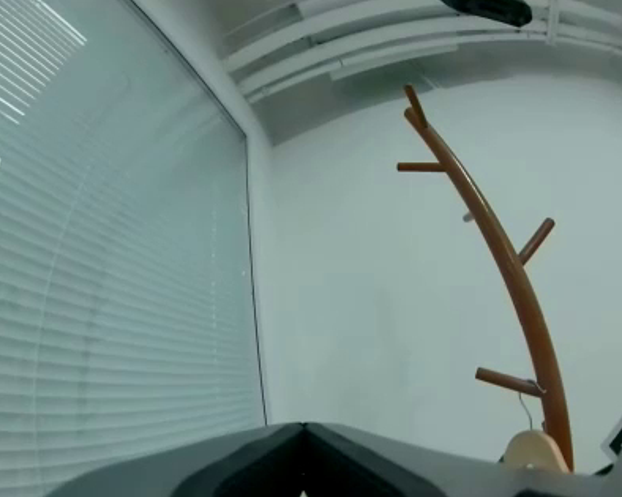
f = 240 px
Query: Which one is deeper in the image, pixel x=325, y=264 or the rack located at x=520, y=302?
A. pixel x=325, y=264
B. the rack located at x=520, y=302
Result: A
Query: From the camera, how far is pixel x=359, y=357?
A. 735 millimeters
B. 1317 millimeters
Result: A
Query: Find the distance between pixel x=438, y=155 and the camera.
A. 2081 millimeters
B. 385 millimeters
C. 675 millimeters
D. 1185 millimeters
Result: B
Query: The rack located at x=520, y=302 and pixel x=438, y=155: distance?
A. 264 millimeters
B. 1237 millimeters
C. 441 millimeters
D. 739 millimeters
Result: A
Query: Find the distance between pixel x=313, y=286 and the camera.
A. 577 millimeters
B. 368 millimeters
C. 906 millimeters
Result: C
Query: Which is nearest the camera out of pixel x=355, y=286 and pixel x=122, y=237?
A. pixel x=355, y=286
B. pixel x=122, y=237
Result: B
Query: distance from camera to pixel x=434, y=138?
A. 233 millimeters
B. 394 millimeters
Result: B
